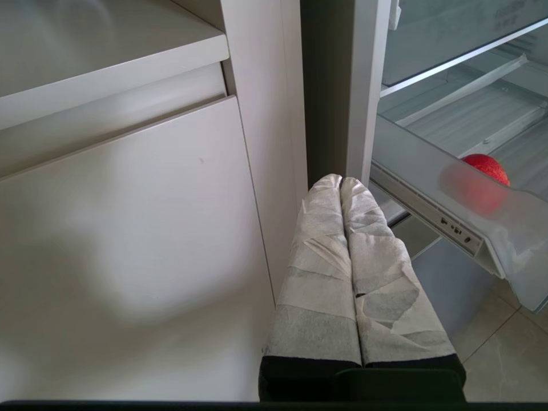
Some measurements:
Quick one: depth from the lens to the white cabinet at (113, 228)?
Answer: 31.9 cm.
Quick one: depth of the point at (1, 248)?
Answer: 27.8 cm.
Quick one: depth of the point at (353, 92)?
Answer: 35.7 cm.
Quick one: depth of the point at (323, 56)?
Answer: 35.0 cm.
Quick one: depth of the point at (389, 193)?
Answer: 50.1 cm.
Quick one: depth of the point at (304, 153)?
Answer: 39.8 cm.
